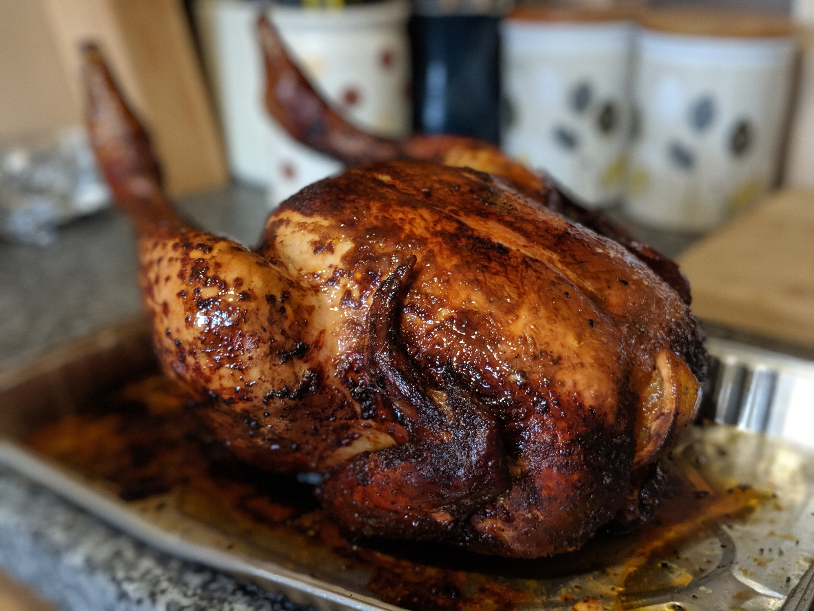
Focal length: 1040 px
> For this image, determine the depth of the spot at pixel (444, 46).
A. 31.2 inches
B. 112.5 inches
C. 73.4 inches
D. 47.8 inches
A. 31.2 inches
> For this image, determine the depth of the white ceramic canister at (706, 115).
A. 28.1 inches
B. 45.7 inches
A. 28.1 inches
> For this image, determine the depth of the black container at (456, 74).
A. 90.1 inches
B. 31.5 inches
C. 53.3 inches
B. 31.5 inches
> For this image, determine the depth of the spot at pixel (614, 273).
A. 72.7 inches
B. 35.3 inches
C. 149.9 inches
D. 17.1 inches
D. 17.1 inches
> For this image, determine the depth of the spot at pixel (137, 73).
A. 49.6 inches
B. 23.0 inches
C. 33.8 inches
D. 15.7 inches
C. 33.8 inches
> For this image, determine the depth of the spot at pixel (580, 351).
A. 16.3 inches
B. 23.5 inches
A. 16.3 inches
